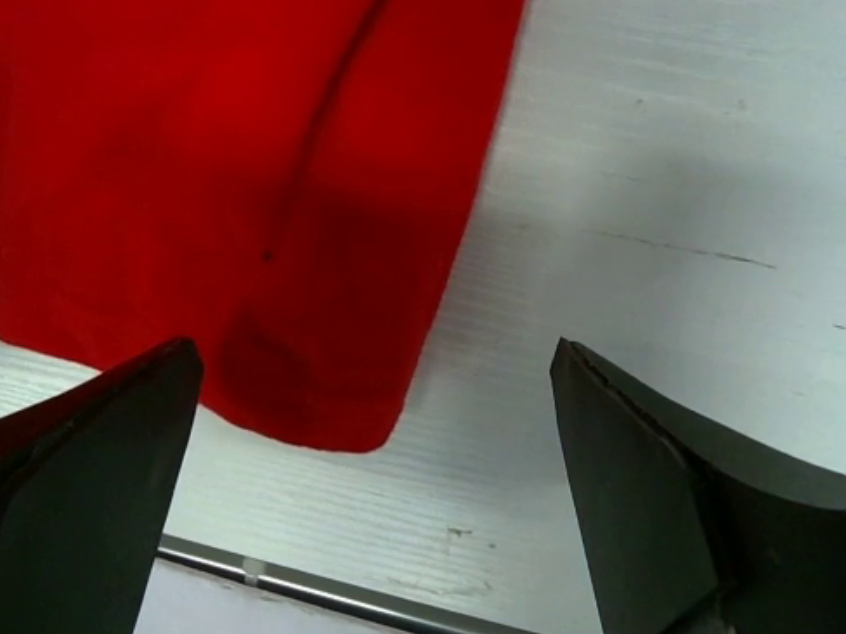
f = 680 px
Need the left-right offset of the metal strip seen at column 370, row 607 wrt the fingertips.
0.6 cm left
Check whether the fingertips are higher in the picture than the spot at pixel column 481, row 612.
yes
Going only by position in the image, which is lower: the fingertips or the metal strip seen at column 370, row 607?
the metal strip seen at column 370, row 607
